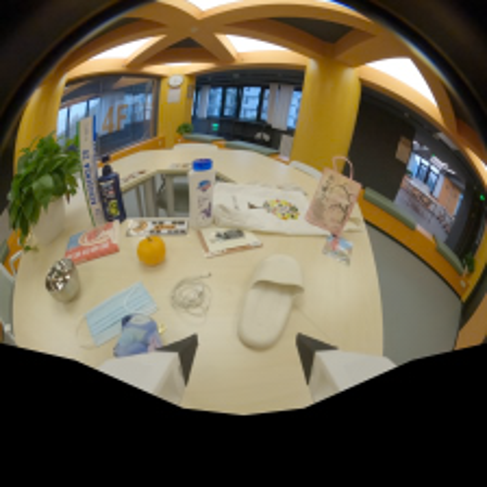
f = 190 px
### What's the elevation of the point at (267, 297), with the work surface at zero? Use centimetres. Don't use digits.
Two centimetres

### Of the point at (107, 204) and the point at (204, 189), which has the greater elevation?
The point at (204, 189)

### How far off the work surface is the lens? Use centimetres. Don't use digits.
Thirty-four centimetres

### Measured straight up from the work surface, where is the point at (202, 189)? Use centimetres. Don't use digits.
Thirteen centimetres

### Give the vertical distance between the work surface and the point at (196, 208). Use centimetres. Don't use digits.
Seven centimetres

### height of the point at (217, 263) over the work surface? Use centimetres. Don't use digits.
Zero centimetres

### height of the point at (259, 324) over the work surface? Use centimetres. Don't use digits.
Two centimetres

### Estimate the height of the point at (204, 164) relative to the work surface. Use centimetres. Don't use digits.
Nineteen centimetres

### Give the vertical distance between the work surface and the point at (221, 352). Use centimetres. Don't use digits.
Zero centimetres

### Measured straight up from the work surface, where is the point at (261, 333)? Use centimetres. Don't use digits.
Two centimetres

